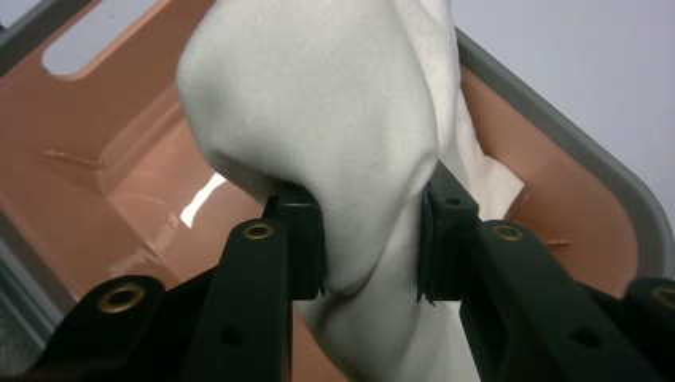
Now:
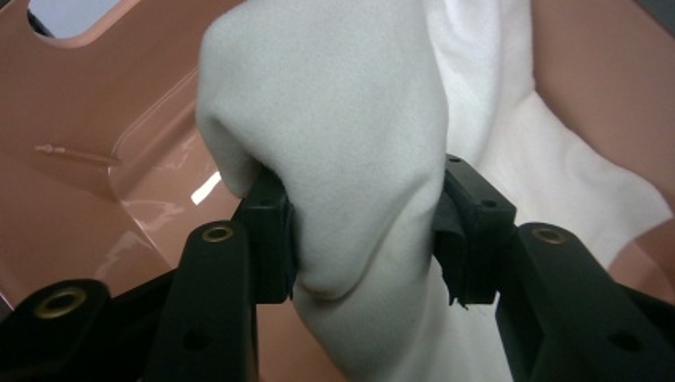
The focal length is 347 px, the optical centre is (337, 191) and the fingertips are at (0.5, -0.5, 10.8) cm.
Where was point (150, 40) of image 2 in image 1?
[127, 74]
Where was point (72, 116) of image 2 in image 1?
[70, 130]
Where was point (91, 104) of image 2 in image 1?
[84, 121]
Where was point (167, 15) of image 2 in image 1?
[140, 56]
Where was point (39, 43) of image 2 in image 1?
[48, 79]
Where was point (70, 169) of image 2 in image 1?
[70, 171]
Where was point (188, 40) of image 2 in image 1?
[158, 73]
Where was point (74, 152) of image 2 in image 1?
[72, 156]
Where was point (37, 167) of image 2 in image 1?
[45, 166]
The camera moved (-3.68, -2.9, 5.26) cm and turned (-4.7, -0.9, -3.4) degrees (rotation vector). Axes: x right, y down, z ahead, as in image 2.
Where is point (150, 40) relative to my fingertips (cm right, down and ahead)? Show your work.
Same point in image 1: (127, 74)
Lens distortion: small
Corrected for the turn = (127, 74) rotated by (4.7, 0.9, 3.4) degrees = (136, 30)
Shift in x = 136 - 150 = -14 px
Pixels from centre = 136 - 337 = -201 px
Depth = (focal length * move right - pixels from centre * move ahead) / shift = (347 * (-3.68) - (-201) * 5.26) / (-14) = (-1276.96 - (-1057.26)) / (-14) = -219.7 / (-14) = 15.7 cm
Right of the camera ~ -8.6 cm
Down from the camera ~ -6.9 cm
Offset = (right, down, depth) - fingertips = (-8.6, -6.9, 15.7) - (0.5, -0.5, 10.8) = (-9.1, -6.4, 4.9) cm
If I closed now, would that point be between the fingertips? no
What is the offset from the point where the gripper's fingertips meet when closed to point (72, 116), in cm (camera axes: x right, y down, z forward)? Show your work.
Same point in image 1: (70, 130)
Lens distortion: small
Corrected for the turn = (70, 130) rotated by (4.7, 0.9, 3.4) degrees = (78, 85)
Shift in y = 85 - 116 = -31 px
Pixels from centre = 85 - 191 = -106 px
Depth = (focal length * move down - pixels from centre * move ahead) / shift = (347 * (-2.9) - (-106) * 5.26) / (-31) = (-1006.3 - (-557.56)) / (-31) = -448.74 / (-31) = 14.5 cm
Right of the camera ~ -11.2 cm
Down from the camera ~ -3.2 cm
Offset = (right, down, depth) - fingertips = (-11.2, -3.2, 14.5) - (0.5, -0.5, 10.8) = (-11.7, -2.7, 3.7) cm
If I closed now, would that point be between the fingertips? no
